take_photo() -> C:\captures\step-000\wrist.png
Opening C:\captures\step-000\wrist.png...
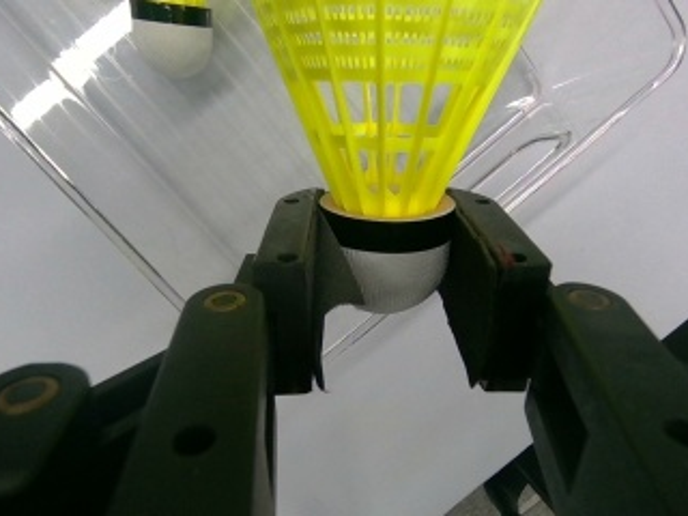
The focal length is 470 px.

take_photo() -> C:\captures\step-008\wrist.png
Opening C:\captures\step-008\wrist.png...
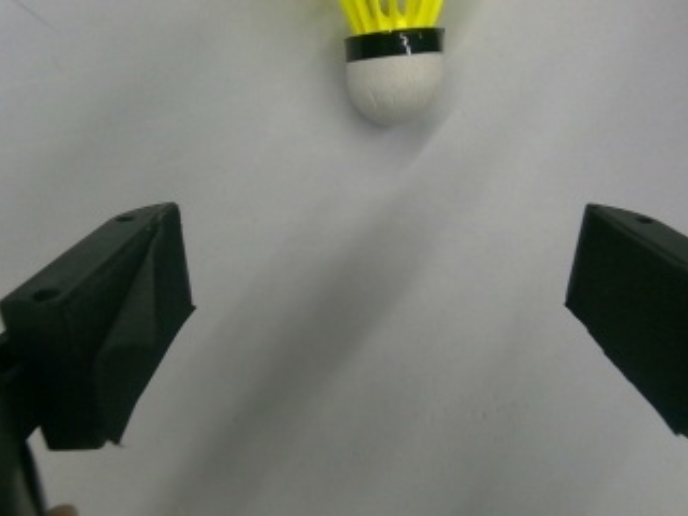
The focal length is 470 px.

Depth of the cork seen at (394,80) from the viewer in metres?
0.121

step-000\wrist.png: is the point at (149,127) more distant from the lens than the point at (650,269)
no

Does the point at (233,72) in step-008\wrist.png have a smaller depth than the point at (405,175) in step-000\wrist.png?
no

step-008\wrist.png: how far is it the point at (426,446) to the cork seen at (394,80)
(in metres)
0.115

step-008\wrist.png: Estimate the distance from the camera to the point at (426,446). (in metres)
0.155

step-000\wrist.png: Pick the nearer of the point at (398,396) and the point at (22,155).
point at (22,155)

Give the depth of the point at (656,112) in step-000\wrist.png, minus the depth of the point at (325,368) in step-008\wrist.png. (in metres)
0.060

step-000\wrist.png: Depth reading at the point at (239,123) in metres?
0.192

